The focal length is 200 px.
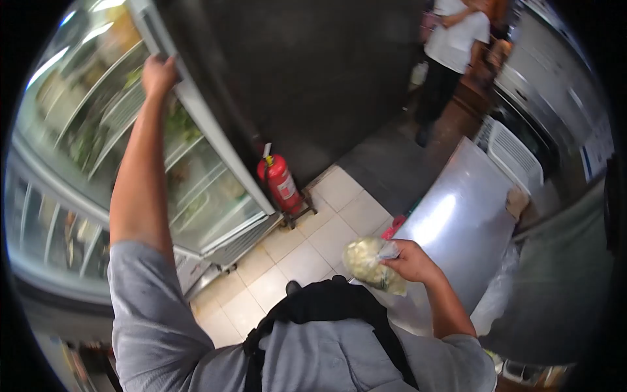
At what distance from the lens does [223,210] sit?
997mm

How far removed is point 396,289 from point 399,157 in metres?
1.474

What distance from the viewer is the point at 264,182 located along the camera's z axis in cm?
96.7

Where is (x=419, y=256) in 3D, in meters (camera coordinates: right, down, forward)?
(0.200, 0.100, 0.335)

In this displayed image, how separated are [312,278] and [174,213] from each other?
0.945 meters

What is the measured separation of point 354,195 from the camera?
4.950ft

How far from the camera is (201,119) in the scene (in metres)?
0.432

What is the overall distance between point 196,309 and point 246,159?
1.309 m

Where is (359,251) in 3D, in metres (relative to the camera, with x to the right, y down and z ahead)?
(0.102, 0.105, 0.428)

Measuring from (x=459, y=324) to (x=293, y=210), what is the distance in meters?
1.209

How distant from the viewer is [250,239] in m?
1.203

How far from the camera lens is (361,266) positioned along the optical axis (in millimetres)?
417

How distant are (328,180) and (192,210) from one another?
3.487 ft

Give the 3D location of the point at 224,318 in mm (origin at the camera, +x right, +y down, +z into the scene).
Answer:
(-701, 895, 1273)

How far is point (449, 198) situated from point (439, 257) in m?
0.212

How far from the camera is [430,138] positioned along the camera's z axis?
1.666 metres

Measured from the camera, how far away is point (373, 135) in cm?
170.2

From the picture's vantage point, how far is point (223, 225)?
1050 millimetres
